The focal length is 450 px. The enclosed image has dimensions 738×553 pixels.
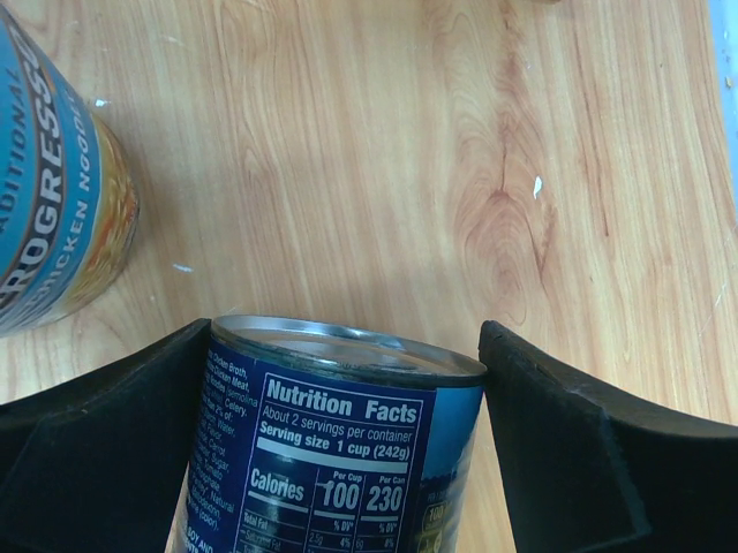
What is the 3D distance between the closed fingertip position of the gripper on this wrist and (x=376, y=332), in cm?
3.9

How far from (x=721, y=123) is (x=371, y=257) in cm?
22.0

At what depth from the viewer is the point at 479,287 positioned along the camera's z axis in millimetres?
204

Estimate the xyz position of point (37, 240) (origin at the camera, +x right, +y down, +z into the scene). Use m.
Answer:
(-0.062, -0.006, 0.083)

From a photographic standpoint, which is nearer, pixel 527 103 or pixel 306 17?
pixel 306 17

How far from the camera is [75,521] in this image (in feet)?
0.096

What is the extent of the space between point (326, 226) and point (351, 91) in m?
0.057

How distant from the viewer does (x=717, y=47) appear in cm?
27.1

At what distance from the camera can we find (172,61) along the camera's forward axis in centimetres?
16.3

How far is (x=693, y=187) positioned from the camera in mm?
243

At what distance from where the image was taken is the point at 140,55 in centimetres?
16.0

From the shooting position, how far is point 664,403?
0.789 ft

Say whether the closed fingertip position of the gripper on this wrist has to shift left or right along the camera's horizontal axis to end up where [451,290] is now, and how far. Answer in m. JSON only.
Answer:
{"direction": "right", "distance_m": 0.045}

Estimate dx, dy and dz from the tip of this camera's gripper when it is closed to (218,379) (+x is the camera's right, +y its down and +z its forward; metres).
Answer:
(-0.029, 0.006, -0.043)

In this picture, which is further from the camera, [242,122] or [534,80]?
[534,80]

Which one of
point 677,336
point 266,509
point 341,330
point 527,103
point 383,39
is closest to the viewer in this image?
point 266,509

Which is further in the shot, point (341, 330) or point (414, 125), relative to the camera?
point (414, 125)

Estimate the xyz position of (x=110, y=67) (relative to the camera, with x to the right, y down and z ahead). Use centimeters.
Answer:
(-9.0, -7.3, 15.7)

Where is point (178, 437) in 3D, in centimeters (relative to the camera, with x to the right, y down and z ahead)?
(-1.4, 1.2, 3.3)

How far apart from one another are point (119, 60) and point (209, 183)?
0.052 meters

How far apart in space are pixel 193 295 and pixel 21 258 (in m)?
0.088

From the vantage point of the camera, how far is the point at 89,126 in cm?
10.9

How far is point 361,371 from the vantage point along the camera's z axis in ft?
0.316

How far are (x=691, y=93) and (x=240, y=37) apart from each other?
236 millimetres

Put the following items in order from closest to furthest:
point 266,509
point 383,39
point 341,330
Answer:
point 266,509 → point 341,330 → point 383,39

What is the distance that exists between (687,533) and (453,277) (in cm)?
14.9

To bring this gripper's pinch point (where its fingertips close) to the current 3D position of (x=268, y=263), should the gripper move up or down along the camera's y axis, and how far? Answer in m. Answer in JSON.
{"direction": "up", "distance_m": 0.024}
